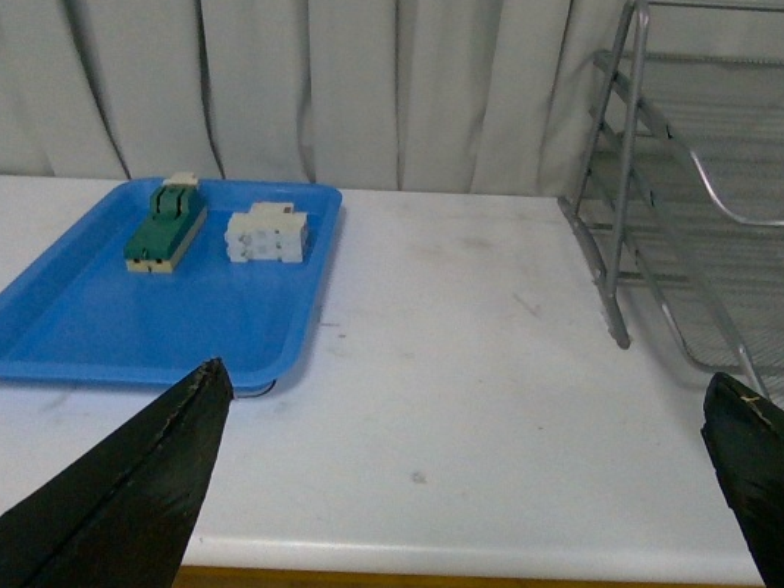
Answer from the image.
**Question:** If you stretched a string from the rack at x=626, y=178 straight to the blue tray at x=66, y=324, how long would it be? Measure in centimeters.
**Answer:** 49.8 cm.

**Question:** For my lab report, what is the width of the white block? Measure in centimeters.
**Answer:** 7.9 cm.

**Question:** What distance separates the white block from the camera? Measure in centimeters.
**Answer:** 57.2 cm.

